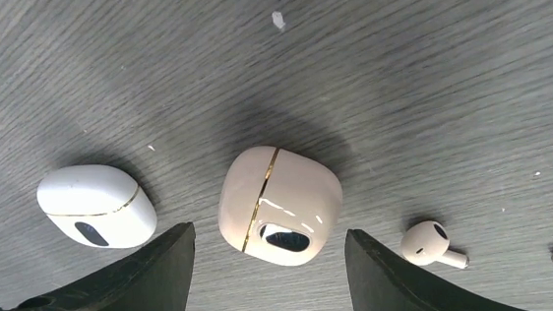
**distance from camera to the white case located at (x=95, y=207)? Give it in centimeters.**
16.3 cm

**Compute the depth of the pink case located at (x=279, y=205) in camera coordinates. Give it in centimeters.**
13.1 cm

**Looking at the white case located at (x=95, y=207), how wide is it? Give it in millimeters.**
51 mm

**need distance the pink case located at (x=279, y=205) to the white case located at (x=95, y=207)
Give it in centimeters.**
8.4 cm

